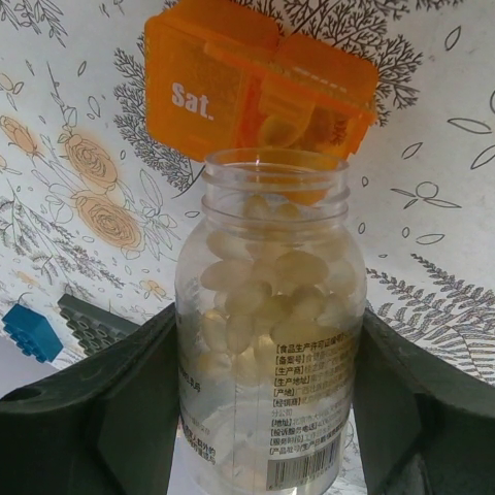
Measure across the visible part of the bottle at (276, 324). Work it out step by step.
Real size: about 4.6 cm
Edge pixels: (177, 324), (360, 324)
Apparent size = 360 - 177 = 183 px
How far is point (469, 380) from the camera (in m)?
0.081
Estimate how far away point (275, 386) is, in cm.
10.4
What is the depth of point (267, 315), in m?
0.100
